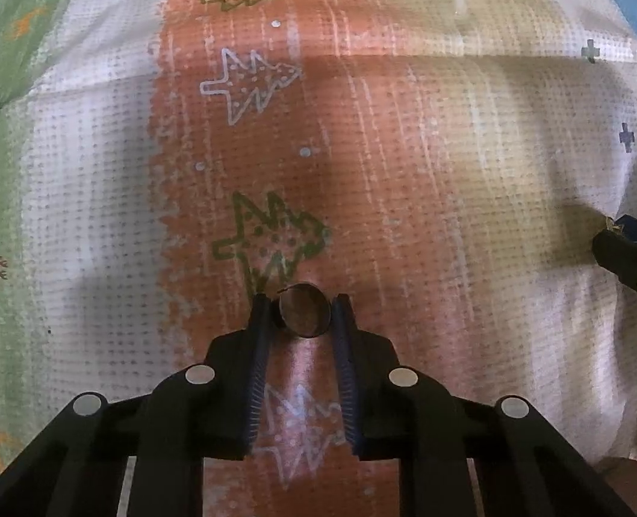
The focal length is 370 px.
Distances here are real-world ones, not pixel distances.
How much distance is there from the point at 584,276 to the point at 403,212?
0.092 m

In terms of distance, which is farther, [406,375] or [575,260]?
[575,260]

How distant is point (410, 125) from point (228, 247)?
8.5 cm

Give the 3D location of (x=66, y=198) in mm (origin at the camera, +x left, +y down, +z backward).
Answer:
(103, -22, -125)

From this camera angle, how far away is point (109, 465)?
0.056 meters

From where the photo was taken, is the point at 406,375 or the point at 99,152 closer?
the point at 406,375

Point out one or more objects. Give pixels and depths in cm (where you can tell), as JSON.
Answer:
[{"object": "dark ring", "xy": [303, 310]}, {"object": "striped bedspread", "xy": [415, 2], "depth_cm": 14.8}]

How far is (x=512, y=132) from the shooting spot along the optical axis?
5.48 inches

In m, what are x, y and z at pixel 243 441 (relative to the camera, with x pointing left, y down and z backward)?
(0.014, 0.036, -0.065)

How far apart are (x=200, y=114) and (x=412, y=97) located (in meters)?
0.087

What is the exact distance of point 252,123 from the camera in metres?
0.134

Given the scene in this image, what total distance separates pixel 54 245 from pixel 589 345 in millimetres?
232

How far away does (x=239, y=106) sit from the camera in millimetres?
135

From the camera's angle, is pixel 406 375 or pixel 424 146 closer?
pixel 406 375

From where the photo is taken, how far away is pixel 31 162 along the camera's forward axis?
125 millimetres

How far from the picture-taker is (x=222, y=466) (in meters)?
0.112

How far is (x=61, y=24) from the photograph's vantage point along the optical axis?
13.8 cm

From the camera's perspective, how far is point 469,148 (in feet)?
0.453
